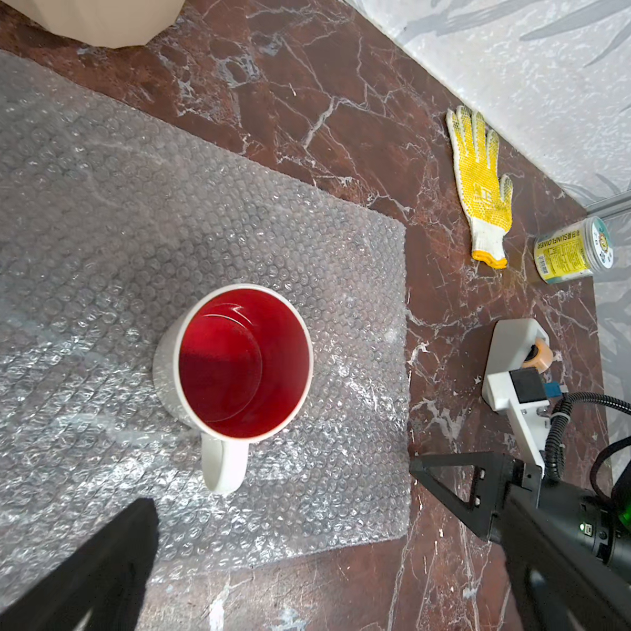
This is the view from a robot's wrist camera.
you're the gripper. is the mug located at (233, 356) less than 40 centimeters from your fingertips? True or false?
true
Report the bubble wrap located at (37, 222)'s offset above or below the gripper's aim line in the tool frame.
up 3.5 centimeters
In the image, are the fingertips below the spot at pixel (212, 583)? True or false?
false
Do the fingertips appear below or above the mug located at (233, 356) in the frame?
below
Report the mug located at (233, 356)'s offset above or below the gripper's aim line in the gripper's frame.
down 6.1 centimeters
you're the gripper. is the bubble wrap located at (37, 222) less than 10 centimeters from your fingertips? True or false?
false
